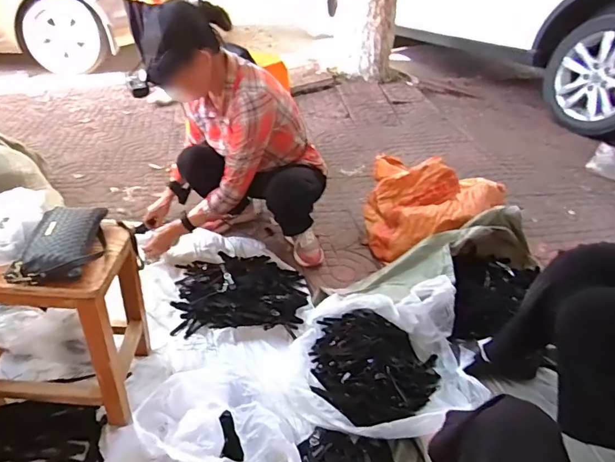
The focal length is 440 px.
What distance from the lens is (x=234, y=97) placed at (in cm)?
112.8

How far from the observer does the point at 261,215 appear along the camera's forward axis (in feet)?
4.949

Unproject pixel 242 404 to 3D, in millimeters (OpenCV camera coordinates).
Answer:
(-120, 316, 778)

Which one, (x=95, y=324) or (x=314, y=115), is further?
(x=314, y=115)

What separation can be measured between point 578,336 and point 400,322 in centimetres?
38.9

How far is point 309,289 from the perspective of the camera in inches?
50.78

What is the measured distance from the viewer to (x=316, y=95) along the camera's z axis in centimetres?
244.6

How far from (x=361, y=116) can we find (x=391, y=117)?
152mm

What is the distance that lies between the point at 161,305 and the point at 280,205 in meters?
0.440

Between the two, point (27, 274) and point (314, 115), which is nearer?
point (27, 274)

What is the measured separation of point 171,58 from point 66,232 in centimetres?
51.4

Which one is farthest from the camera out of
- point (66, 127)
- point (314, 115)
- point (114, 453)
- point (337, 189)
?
point (314, 115)

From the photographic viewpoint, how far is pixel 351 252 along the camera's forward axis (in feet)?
4.825

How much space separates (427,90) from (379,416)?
207.4cm

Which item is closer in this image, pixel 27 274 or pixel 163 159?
pixel 27 274

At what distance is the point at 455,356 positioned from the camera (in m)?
1.067

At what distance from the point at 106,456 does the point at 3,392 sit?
0.808 feet

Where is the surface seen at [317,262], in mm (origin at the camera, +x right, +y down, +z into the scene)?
(27, 99, 1388)

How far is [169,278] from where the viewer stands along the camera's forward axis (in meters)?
1.237

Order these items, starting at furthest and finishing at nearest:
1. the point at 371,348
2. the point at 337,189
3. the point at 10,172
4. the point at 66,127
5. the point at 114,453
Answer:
the point at 66,127 → the point at 337,189 → the point at 10,172 → the point at 371,348 → the point at 114,453

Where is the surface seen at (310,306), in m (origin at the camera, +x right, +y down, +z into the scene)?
(0.004, 0.203, 1.178)

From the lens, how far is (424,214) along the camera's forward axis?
136.7 cm

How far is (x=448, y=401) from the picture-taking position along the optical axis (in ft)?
3.051
